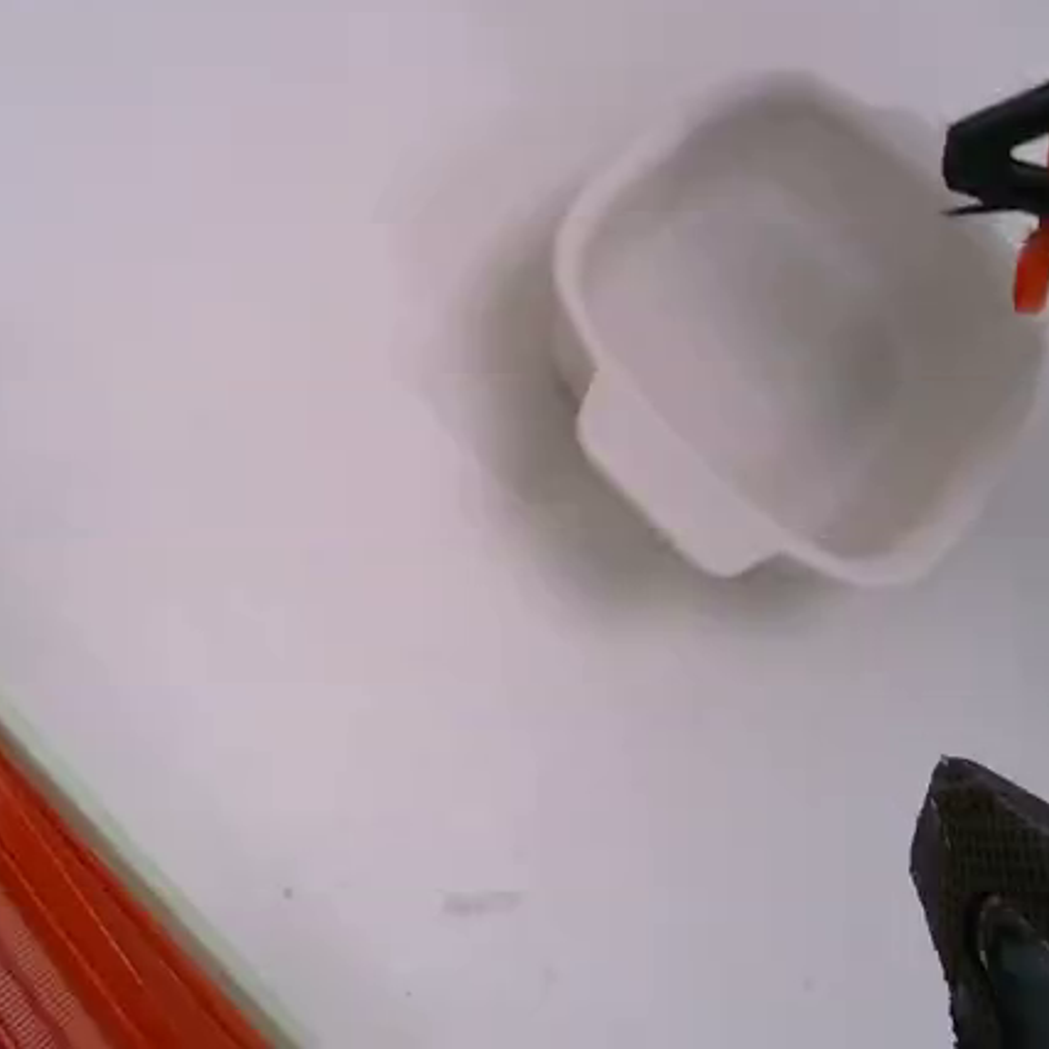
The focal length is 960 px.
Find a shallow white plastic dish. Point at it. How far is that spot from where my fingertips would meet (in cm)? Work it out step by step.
Where the fingertips would meet: pixel (453, 817), depth ≈ 9.5 cm
Shallow white plastic dish: pixel (797, 350), depth ≈ 33.9 cm
Forward = object depth - fingertip depth = 33.9 - 9.5 = 24.4 cm
Right of the fingertips ≈ 12.3 cm
Down from the fingertips ≈ -7.7 cm
Distance = √(forward² + right² + down²) = √(24.4² + 12.3² + (-7.7)²) = 28.4 cm
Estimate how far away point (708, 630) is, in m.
0.272
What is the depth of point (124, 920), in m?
0.180
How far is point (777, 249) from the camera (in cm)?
36.0
